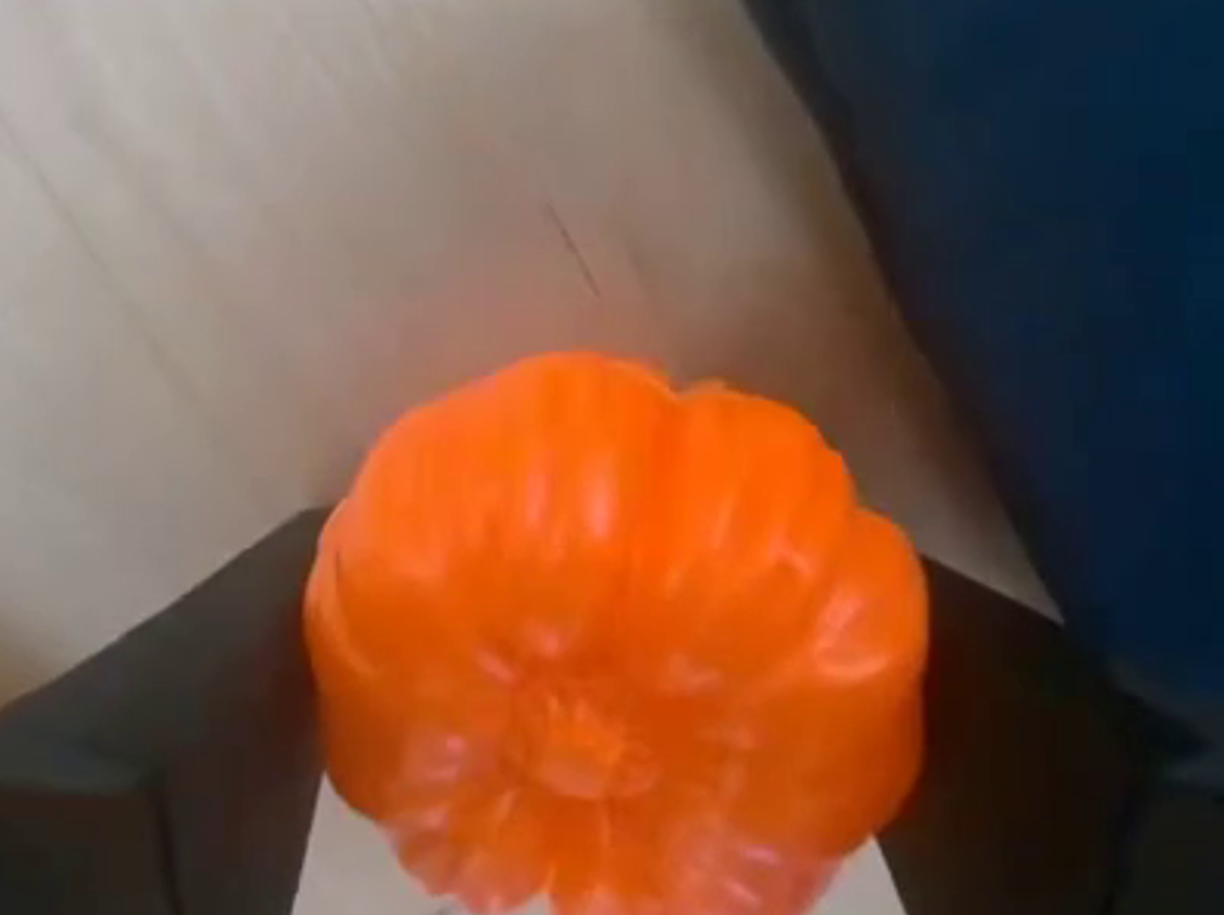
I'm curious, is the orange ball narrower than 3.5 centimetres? No.
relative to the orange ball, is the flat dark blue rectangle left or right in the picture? Right.
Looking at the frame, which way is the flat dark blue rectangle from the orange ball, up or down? Up.
